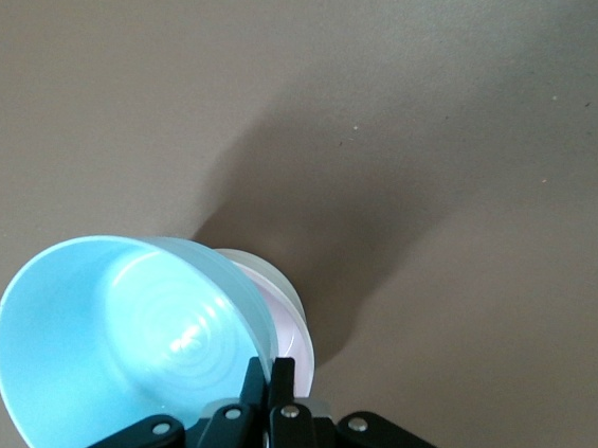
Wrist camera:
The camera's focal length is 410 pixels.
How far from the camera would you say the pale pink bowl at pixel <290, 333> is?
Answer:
approx. 0.221 m
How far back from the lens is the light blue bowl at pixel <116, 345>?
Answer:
approx. 0.191 m
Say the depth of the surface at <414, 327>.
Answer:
approx. 0.249 m
